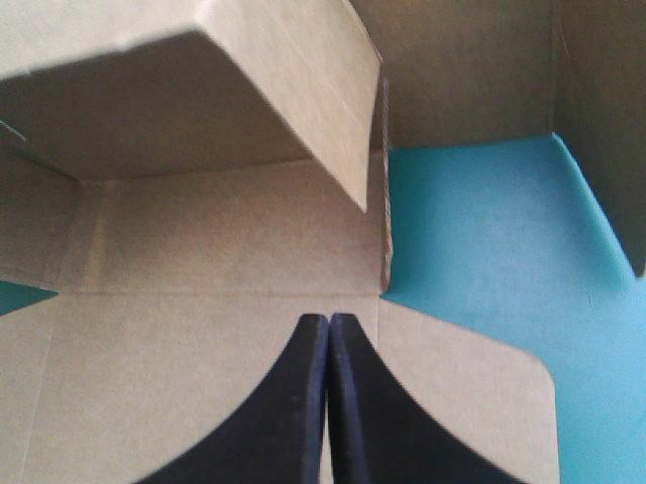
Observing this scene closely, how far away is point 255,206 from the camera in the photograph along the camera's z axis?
0.362m

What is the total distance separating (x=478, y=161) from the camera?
1.041ft

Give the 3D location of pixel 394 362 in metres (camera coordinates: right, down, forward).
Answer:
(0.043, 0.086, 0.298)

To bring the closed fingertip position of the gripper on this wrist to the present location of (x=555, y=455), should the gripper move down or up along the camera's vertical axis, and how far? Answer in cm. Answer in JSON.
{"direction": "down", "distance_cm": 8.9}

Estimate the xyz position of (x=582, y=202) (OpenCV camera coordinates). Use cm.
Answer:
(14.9, -0.9, 28.8)

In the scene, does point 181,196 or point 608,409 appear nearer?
point 608,409

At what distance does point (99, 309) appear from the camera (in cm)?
38.5

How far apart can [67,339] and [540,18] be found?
0.384 metres

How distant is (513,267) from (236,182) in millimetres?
202

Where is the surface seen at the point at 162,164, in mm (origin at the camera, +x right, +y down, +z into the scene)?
(-122, -41, 381)

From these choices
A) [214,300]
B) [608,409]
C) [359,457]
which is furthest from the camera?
[214,300]

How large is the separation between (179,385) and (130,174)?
0.560ft

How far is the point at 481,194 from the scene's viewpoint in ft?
1.019

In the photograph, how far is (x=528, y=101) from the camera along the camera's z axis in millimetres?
295

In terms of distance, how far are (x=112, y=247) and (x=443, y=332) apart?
0.864ft

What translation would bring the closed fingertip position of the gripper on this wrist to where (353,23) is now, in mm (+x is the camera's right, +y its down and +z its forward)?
(15, -132, 133)

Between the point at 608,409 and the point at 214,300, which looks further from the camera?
the point at 214,300

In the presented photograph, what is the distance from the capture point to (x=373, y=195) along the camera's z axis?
0.332m

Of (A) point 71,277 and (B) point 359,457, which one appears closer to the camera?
(B) point 359,457

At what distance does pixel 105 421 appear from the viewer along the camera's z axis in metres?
0.354

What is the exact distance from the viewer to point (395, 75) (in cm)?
29.0

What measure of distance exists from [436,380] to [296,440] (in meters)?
0.237

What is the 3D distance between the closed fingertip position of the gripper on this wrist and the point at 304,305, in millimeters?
207

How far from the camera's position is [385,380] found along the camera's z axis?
8.8 cm

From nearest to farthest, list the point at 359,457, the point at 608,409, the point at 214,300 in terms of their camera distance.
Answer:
the point at 359,457 → the point at 608,409 → the point at 214,300

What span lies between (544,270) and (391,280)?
88mm

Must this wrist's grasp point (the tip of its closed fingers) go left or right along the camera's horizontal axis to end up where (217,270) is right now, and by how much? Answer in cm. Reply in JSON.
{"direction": "left", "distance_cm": 7.6}
